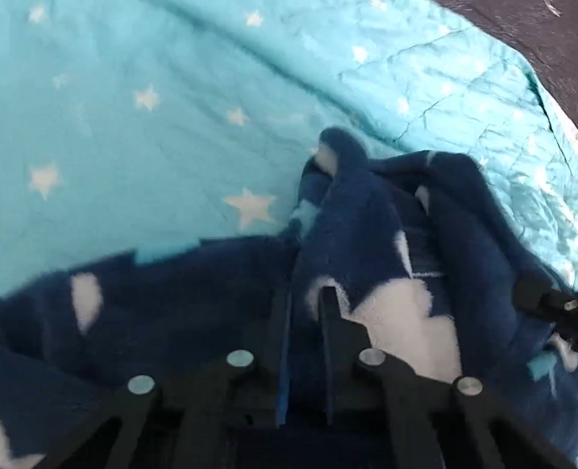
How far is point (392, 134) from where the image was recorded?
0.339 meters

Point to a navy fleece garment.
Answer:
(396, 227)

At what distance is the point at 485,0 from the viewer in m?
0.418

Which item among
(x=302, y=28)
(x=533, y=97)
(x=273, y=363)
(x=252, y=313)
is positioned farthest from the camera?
(x=533, y=97)

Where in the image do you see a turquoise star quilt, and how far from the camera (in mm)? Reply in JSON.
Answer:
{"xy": [110, 71], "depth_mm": 241}

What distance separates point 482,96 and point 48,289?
554 millimetres

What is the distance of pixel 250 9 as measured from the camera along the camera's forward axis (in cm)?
27.4

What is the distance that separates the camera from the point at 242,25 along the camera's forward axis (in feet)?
0.897

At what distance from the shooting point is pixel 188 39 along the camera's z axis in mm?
266

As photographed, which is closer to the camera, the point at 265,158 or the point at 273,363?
the point at 273,363

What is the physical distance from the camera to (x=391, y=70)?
0.334 metres

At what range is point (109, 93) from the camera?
23.0cm

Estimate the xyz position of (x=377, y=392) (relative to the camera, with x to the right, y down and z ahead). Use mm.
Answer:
(21, 39, 68)

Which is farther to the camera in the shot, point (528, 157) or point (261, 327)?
point (528, 157)

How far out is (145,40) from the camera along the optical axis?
0.254m

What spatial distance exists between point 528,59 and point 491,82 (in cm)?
21.8

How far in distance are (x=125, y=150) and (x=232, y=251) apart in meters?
0.139

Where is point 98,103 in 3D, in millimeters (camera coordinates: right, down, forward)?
(-163, -108, 220)

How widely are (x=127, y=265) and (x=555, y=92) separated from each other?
0.866 metres
